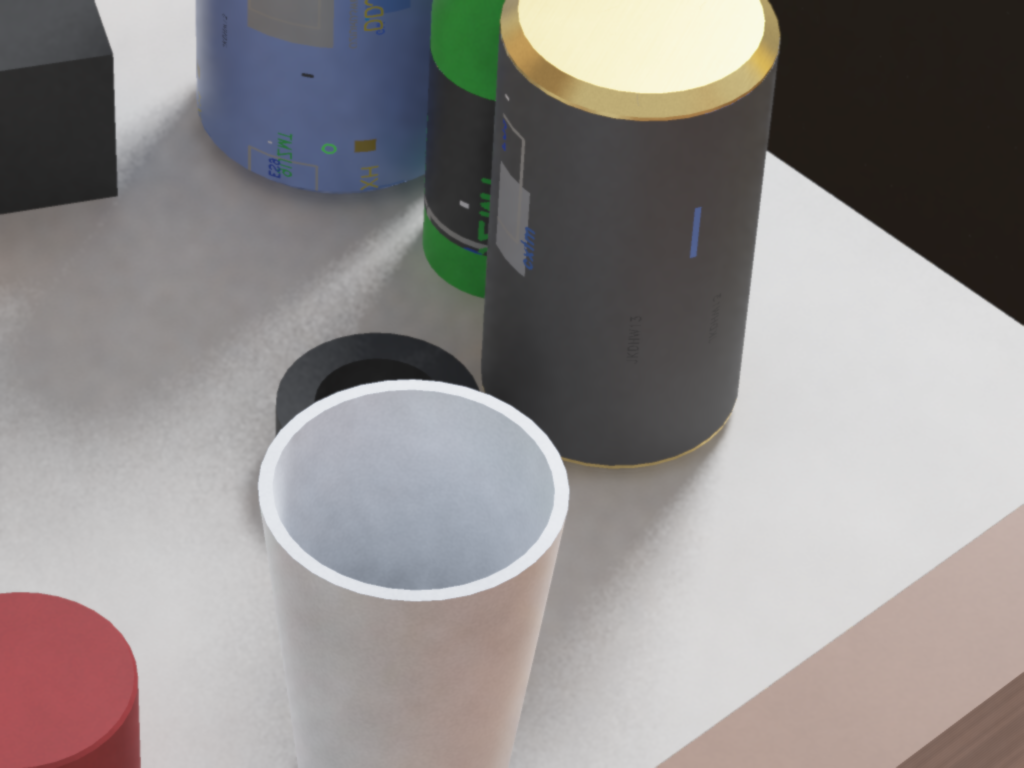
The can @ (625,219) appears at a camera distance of 36.6 in.
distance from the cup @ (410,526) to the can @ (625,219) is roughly 3.7 in
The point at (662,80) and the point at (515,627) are 5.6 in apart.
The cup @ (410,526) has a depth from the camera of 35.2 in.
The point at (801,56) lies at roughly 58.5 in from the camera.
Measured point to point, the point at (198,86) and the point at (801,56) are 18.2 in apart.
